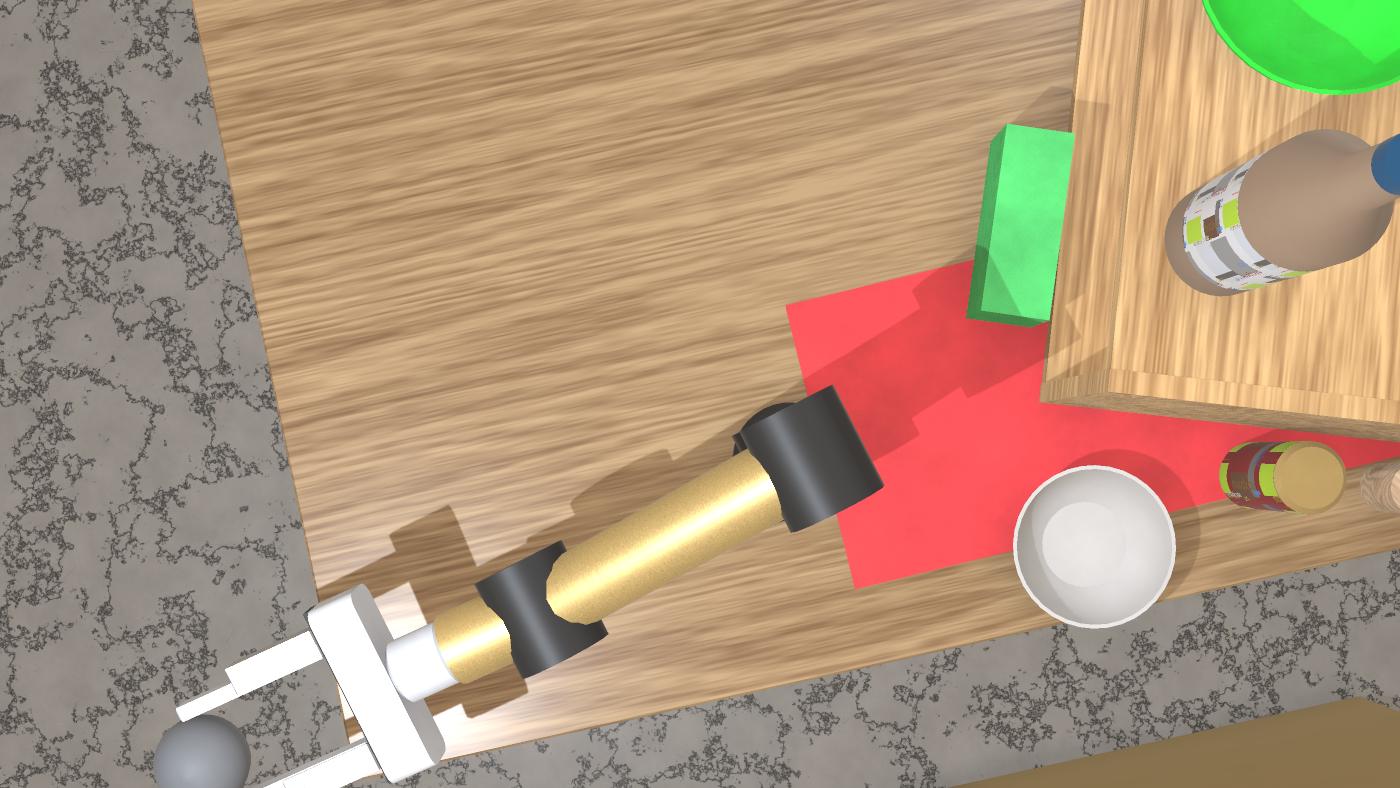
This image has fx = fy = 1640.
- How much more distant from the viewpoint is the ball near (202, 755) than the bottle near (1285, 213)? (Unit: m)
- 0.24 metres
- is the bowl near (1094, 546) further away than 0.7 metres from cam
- yes
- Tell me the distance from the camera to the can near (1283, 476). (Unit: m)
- 1.19 metres
